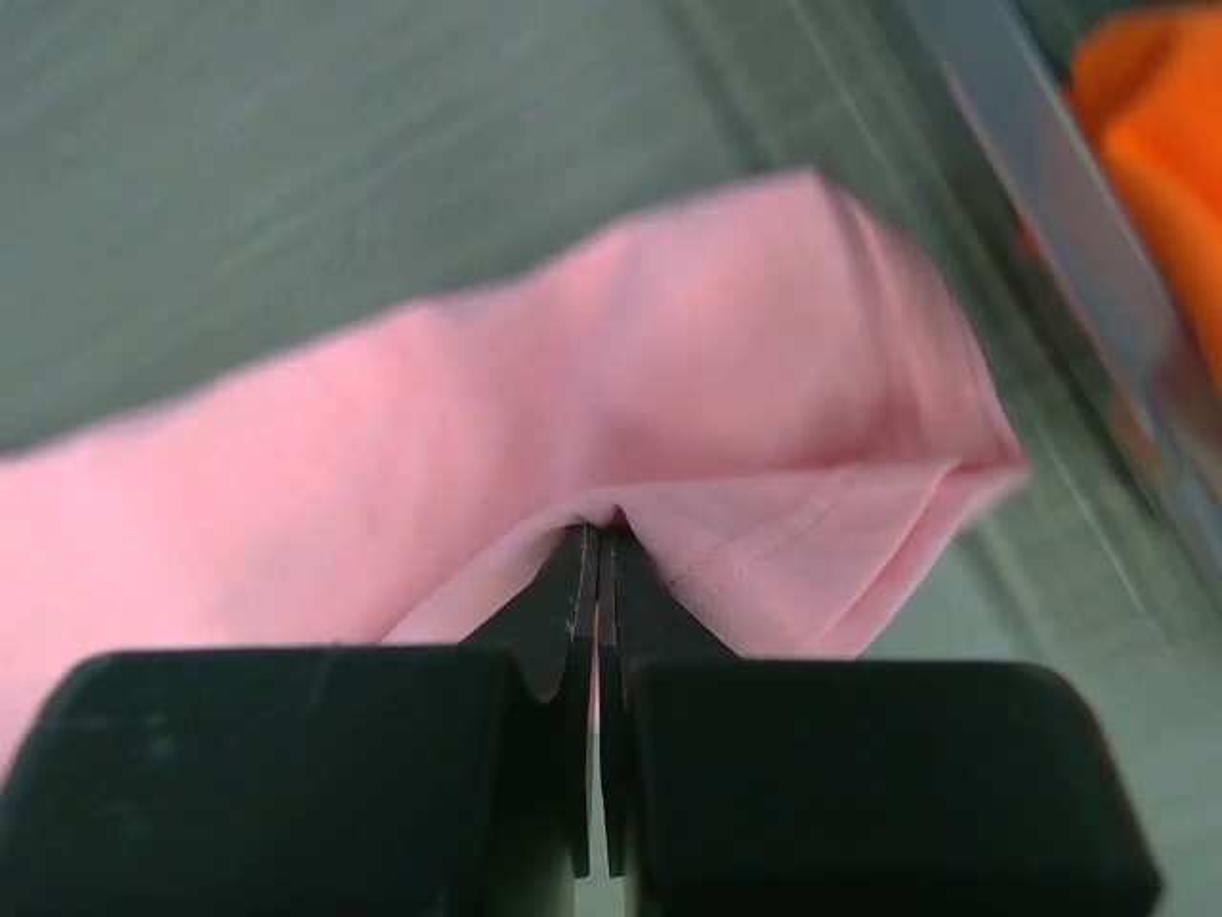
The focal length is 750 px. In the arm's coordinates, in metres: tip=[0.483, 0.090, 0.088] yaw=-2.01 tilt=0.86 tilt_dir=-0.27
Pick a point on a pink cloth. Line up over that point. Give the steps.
Pink cloth: at (745, 373)
Going straight down, the gripper lands at: (651, 512)
Gap right in the picture ≈ 0.027 m
Gap up in the picture ≈ 0.039 m
Picture right, in the arm's axes = (cos(yaw), sin(yaw)) = (cos(-2.01), sin(-2.01)) = (-0.425, -0.905)
Picture up, in the arm's axes = (-sin(yaw), cos(yaw)) = (0.905, -0.425)
Move = gap right · picture right + gap up · picture up = 0.027 · (-0.425, -0.905) + 0.039 · (0.905, -0.425) = (0.024, -0.041) m
New position = tip + move = (0.483, 0.090) + (0.024, -0.041) = (0.507, 0.049) m
Length of the move = √(0.024² + (-0.041)²) = 0.048 m
Already lined up (within 0.02 m)? 0.048 ≥ 0.02, so no
